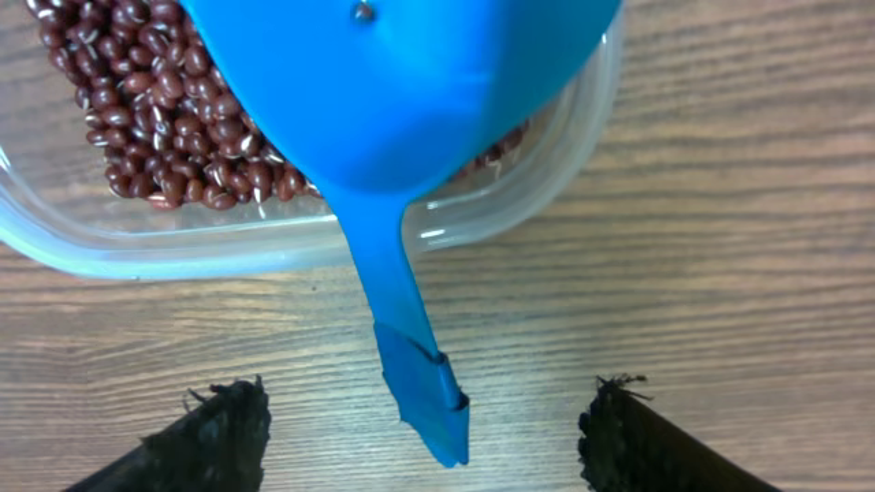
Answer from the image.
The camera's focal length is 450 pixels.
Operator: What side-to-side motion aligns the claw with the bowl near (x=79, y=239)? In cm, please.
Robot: left by 9.1
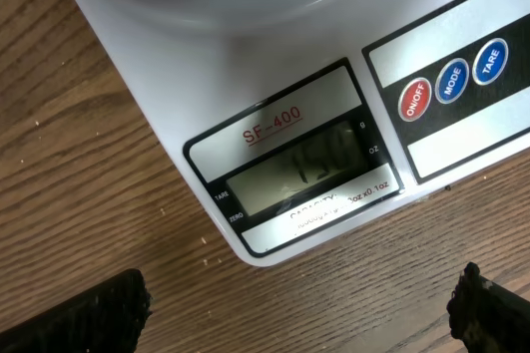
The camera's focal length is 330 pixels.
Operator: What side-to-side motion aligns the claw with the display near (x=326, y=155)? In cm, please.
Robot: right by 0.8
